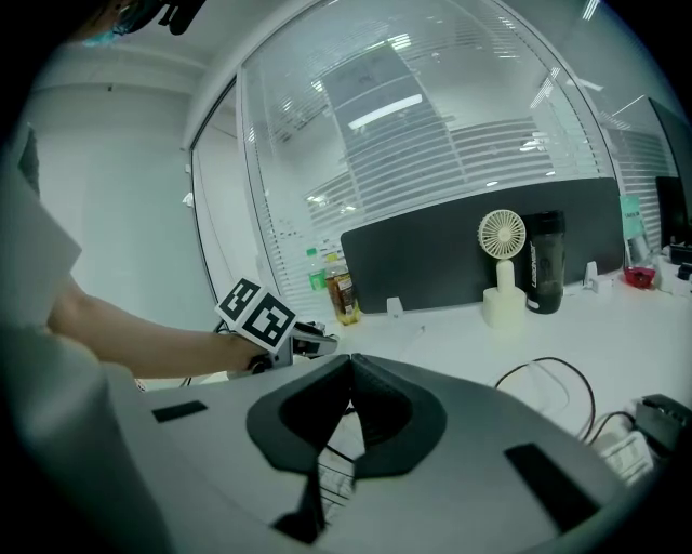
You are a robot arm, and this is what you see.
**Determine the additional camera distance of the spot at <201, 298> over the spot at <491, 335>. I need it in centimeters.**
81.4 cm.

**Let me know the depth of the spot at <423, 198>. I need it in centimeters.**
37.6 cm.

**Is it the case that the spot at <228, 184> lies farther from the camera than the spot at <256, 347>? Yes or no?**
Yes.

**Of the spot at <285, 128> and the spot at <329, 345>, which lies nearer to the camera?**
The spot at <329, 345>.

**What is the distance between the spot at <491, 335> and the spot at <423, 198>, measured point to point (centimeters)?**
34.6 cm.

**Please compute the straight-line distance between the spot at <285, 128> and the spot at <201, 298>. I need it in centimeters.**
131.2 cm.

